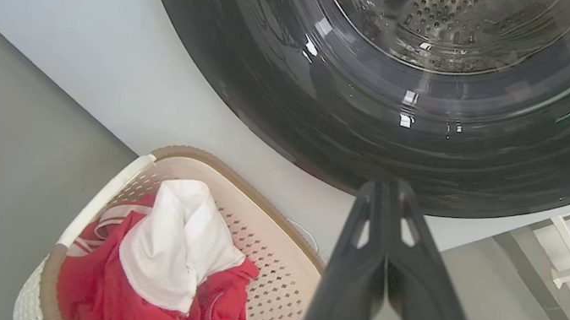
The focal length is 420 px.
[request] What's farther from the viewpoint: the spot at (309, 8) or the spot at (8, 273)?
[reply] spot at (8, 273)
[request] What's the length of the vector from the spot at (108, 58) to the spot at (309, 8)? Report lengths in mm.
[reply] 237
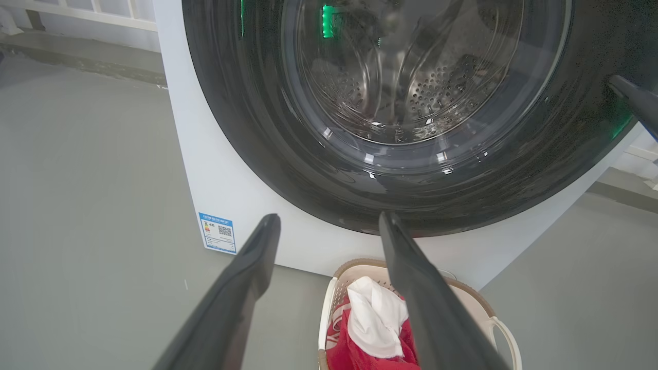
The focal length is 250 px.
[request] What's farther from the viewpoint: the spot at (141, 219) or the spot at (524, 234)?
[reply] spot at (141, 219)
[request] What's the length of the vector from the spot at (271, 338) to the spot at (540, 215)? Report lengths in mm.
[reply] 507
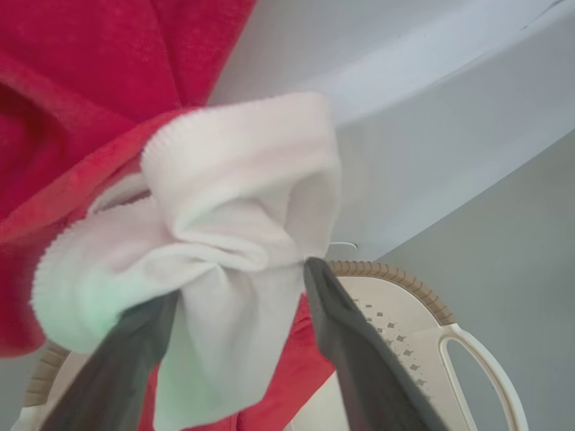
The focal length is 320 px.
[request] What's farther from the viewpoint: the spot at (547, 43) or the spot at (63, 374)?
[reply] spot at (63, 374)
[request] What's the length of the vector from the spot at (502, 67) to the spot at (63, 374)? Report lengths in mm.
[reply] 258
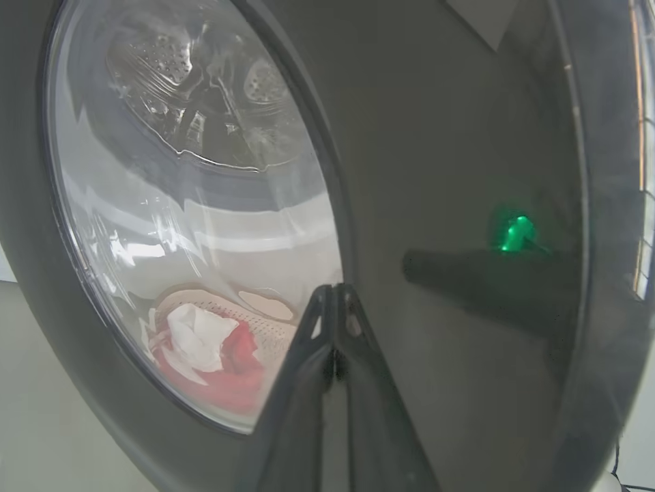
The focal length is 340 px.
[request] What's the length of the vector from the spot at (78, 456) to the spot at (58, 385)? Report lengths in mm.
[reply] 120
